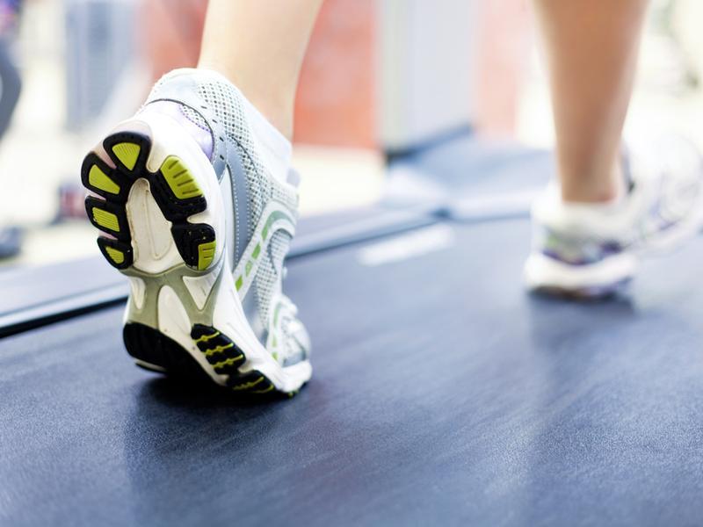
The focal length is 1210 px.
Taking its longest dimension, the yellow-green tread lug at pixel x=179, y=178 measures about 23 millimetres.
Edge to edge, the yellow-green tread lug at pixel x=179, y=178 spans 13 millimetres.
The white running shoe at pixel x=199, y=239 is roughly 101 millimetres across.
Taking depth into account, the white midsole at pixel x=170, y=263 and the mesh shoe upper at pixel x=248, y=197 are 61 millimetres apart.
